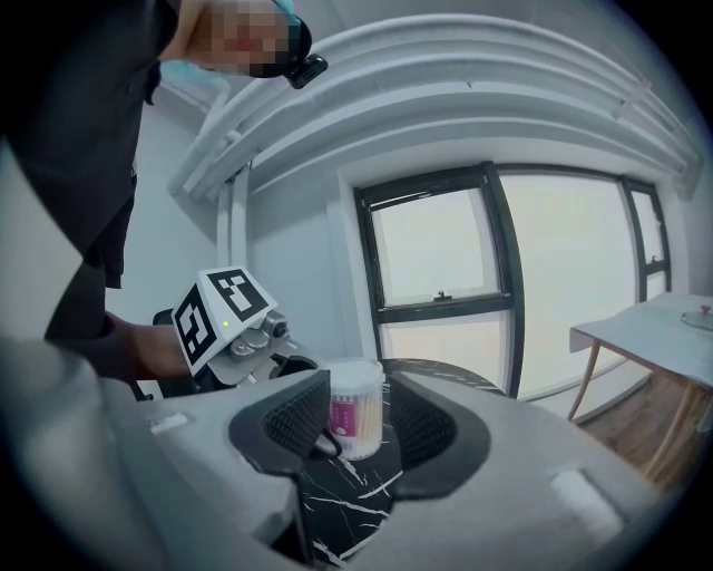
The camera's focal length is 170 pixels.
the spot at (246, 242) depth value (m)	1.112
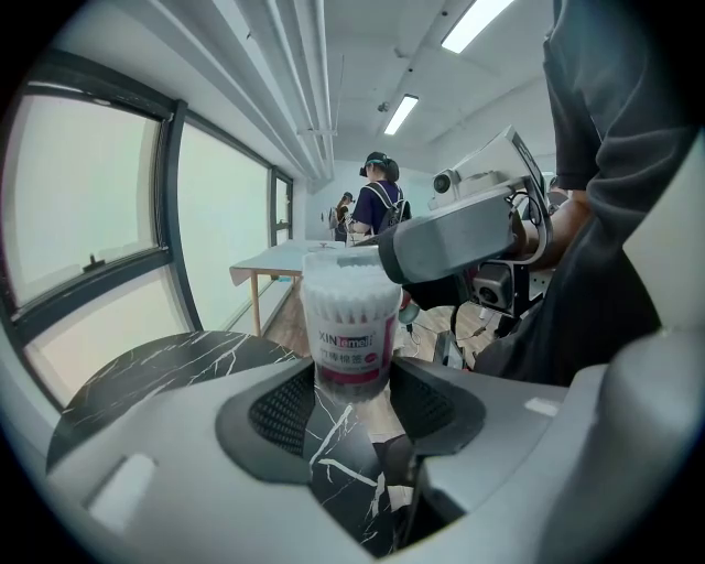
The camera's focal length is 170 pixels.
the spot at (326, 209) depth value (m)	3.863
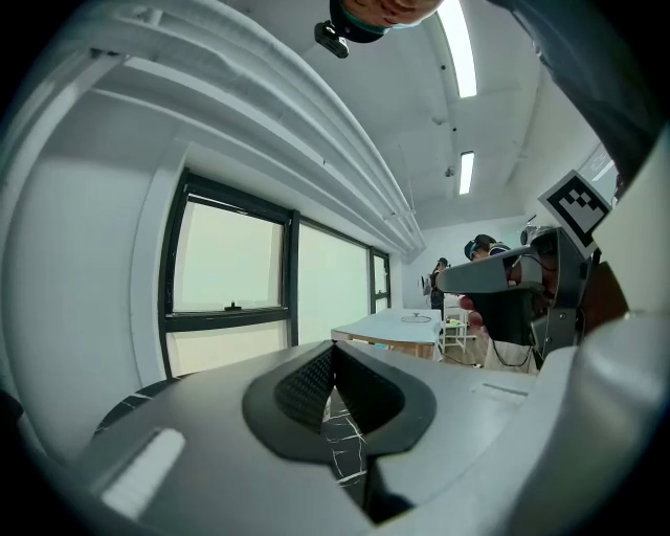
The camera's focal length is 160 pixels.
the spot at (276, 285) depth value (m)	1.278
